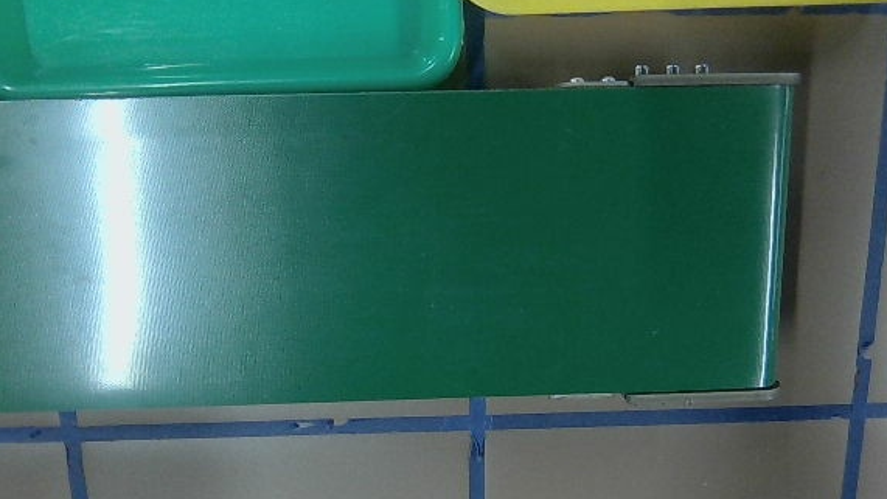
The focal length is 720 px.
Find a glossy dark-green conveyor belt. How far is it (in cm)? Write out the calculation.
Location: (313, 247)
Edges: (378, 94), (387, 397)
Size in the image = √((387 - 378)² + (397 - 94)²) = 303 px
True size ≈ 14.6 cm
Distance from the camera = focal length · true size / size in the image = 720 · 14.6 / 303 = 34.7 cm
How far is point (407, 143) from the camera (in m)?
0.34
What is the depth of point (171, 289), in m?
0.35
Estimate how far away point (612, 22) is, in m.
0.39
